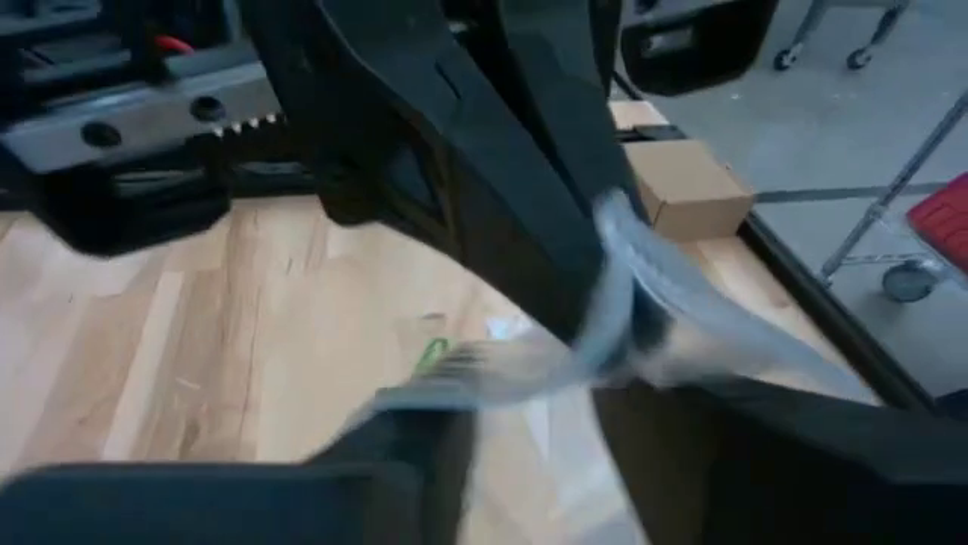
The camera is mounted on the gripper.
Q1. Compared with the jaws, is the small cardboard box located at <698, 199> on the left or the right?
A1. In this image, the small cardboard box located at <698, 199> sits on the gripper's right.

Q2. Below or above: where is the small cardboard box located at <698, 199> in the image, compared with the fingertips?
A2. In the image, the small cardboard box located at <698, 199> is above the fingertips.

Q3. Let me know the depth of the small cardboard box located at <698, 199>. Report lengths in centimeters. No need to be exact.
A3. The depth of the small cardboard box located at <698, 199> is 46 centimeters.

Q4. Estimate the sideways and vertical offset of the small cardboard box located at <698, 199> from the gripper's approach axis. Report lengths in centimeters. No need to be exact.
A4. To center the small cardboard box located at <698, 199> on the tool axis, the gripper moves 19 centimeters to the right and 4 centimeters down.

